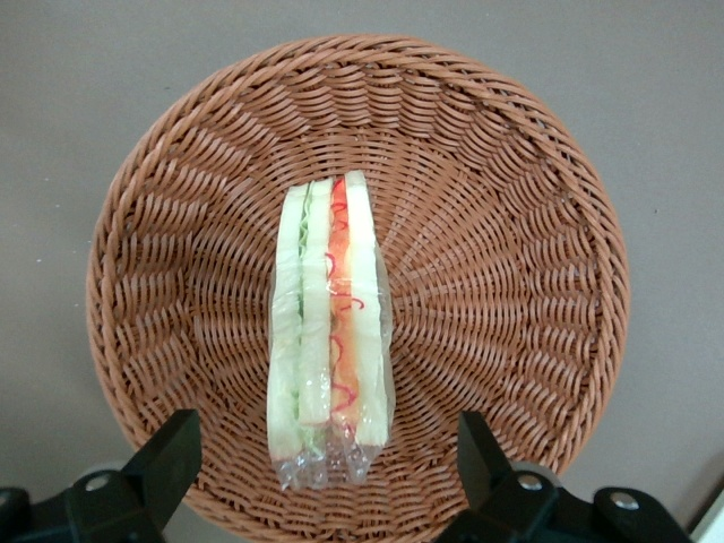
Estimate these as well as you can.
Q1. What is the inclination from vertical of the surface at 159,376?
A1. approx. 28°

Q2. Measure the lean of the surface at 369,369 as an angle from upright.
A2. approx. 45°

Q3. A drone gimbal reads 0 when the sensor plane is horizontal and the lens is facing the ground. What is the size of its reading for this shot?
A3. approx. 8°

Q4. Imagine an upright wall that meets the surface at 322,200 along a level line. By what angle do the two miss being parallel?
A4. approx. 39°

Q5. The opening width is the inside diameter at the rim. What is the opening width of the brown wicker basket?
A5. approx. 26.5 cm

